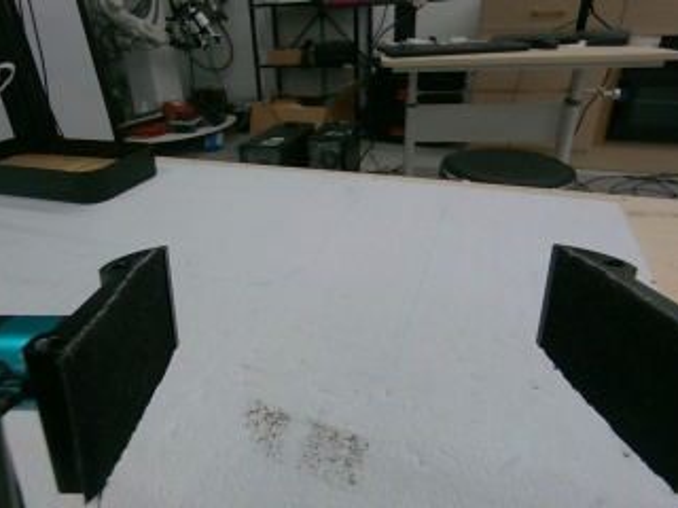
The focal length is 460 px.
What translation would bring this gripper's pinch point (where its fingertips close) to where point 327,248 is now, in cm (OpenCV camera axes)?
(-1.0, -1.0, 20.2)

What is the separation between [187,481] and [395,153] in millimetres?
2690

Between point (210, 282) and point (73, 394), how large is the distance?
22.0cm

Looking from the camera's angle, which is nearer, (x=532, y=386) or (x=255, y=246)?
(x=532, y=386)

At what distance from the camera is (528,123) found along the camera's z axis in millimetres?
1829

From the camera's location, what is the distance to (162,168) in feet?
1.602

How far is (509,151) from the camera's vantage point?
1276mm

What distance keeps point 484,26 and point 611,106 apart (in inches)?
28.61

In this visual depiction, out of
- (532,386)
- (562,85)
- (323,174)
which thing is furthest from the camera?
(562,85)

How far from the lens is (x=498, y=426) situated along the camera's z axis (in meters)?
0.182

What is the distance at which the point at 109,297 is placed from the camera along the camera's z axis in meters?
0.073

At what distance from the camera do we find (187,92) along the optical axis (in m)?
3.154

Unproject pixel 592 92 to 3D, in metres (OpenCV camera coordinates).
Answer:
(1.169, -0.752, 2.203)

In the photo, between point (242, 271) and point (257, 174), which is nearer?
point (242, 271)

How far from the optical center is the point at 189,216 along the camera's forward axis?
0.365m

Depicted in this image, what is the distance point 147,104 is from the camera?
2795 millimetres

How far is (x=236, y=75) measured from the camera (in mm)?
3149

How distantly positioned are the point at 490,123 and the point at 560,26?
2.424 ft

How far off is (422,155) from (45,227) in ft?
8.053

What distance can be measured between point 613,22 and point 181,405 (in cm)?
246.7

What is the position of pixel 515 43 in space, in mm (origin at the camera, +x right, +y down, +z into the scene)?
(553, -662, 1477)

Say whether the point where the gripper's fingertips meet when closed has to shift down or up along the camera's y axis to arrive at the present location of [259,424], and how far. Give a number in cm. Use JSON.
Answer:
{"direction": "down", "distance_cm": 6.2}

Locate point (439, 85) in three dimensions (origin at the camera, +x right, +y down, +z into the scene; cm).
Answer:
(55.5, -93.6, 259.5)

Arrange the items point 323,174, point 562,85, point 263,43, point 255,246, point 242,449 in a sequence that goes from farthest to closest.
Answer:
point 263,43 → point 562,85 → point 323,174 → point 255,246 → point 242,449

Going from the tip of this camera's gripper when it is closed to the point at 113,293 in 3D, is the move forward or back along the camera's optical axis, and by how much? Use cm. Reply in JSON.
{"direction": "back", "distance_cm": 3.9}

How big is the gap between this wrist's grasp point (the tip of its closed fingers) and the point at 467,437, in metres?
0.101

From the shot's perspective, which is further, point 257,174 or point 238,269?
point 257,174
